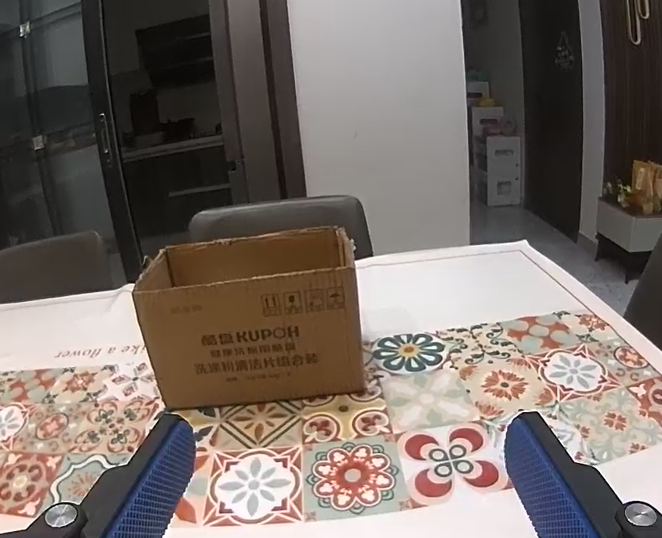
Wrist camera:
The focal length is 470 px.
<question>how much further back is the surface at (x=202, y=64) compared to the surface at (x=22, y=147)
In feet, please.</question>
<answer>approx. 5.9 ft</answer>
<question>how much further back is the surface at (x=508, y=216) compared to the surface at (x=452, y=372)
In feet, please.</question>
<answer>approx. 9.8 ft</answer>
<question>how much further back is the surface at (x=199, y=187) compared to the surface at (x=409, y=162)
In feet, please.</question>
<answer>approx. 6.5 ft</answer>
